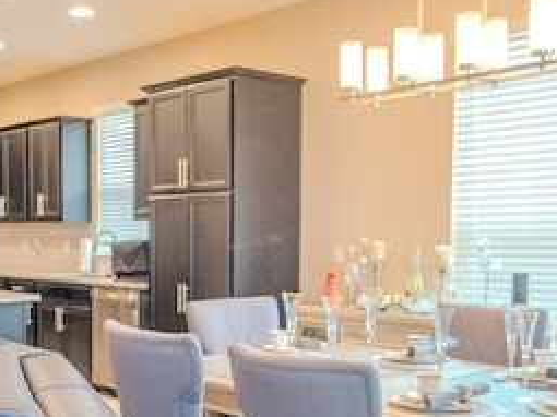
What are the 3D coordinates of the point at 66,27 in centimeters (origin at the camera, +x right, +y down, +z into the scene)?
(-158, -134, 606)

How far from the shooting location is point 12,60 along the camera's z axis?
7.16 m

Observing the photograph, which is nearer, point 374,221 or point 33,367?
point 33,367

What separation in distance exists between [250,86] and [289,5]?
28.3 inches

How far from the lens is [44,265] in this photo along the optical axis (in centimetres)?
785

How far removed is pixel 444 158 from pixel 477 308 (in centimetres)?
138

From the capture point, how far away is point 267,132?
5.34 metres

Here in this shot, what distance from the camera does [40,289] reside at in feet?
22.0

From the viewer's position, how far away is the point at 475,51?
2.83 m

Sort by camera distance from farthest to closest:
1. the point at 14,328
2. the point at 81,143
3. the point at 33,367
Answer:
the point at 81,143
the point at 14,328
the point at 33,367

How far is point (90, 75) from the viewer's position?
7.28 meters

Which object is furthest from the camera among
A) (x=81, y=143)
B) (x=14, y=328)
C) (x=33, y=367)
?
(x=81, y=143)

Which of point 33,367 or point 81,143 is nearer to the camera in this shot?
point 33,367

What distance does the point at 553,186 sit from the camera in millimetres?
4373

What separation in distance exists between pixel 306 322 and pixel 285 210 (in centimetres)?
82

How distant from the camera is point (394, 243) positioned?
494cm

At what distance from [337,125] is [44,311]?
3014mm

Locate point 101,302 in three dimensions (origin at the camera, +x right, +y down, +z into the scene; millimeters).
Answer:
(-1370, 724, 6110)

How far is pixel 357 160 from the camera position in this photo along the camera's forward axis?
5.18m

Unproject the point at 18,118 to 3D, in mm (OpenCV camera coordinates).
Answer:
(-2694, -927, 8275)

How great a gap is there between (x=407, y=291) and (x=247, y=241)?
1091 millimetres

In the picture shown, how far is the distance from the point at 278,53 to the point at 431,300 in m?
2.13

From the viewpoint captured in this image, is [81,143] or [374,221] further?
[81,143]
